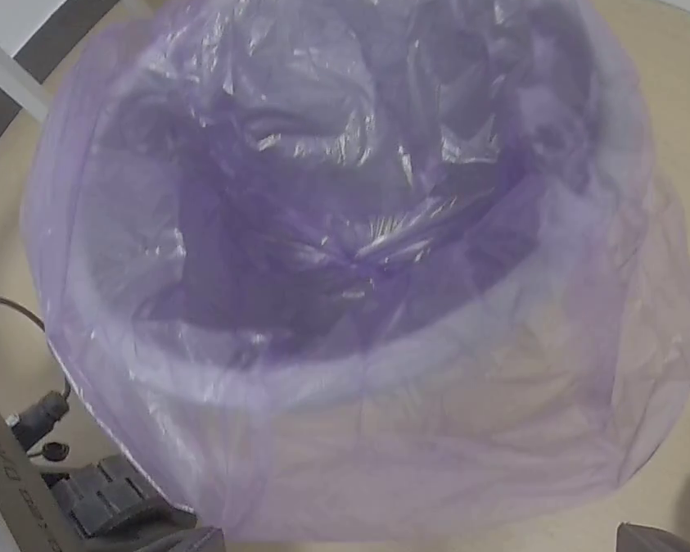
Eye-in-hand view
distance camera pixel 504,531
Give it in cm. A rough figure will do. ~26 cm
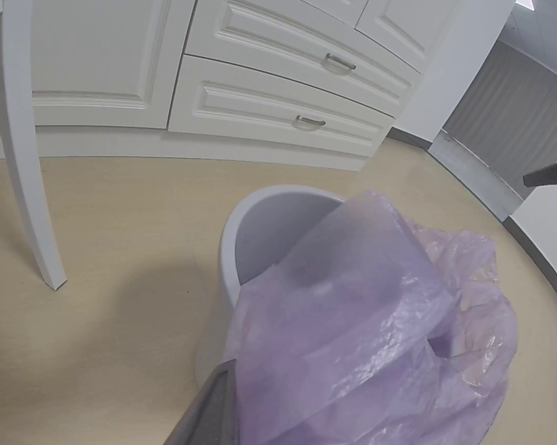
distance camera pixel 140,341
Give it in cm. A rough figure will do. ~31 cm
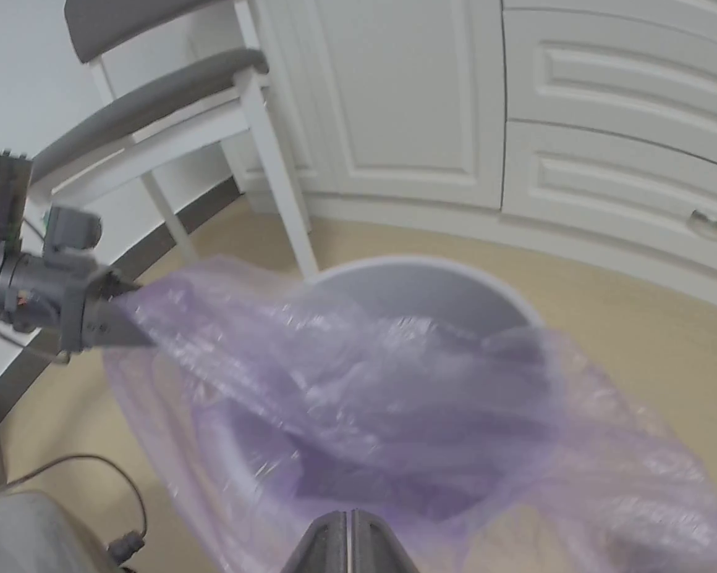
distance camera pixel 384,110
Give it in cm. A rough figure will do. ~62 cm
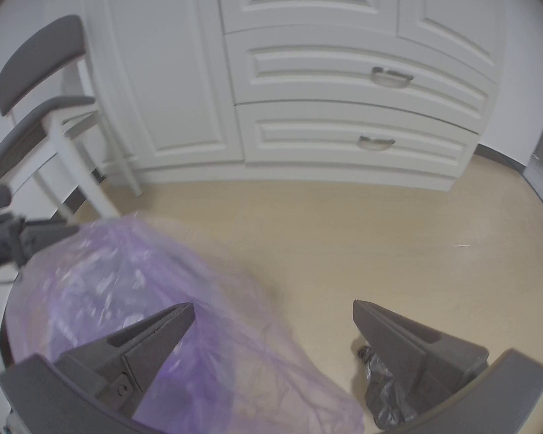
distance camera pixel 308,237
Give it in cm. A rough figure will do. ~43 cm
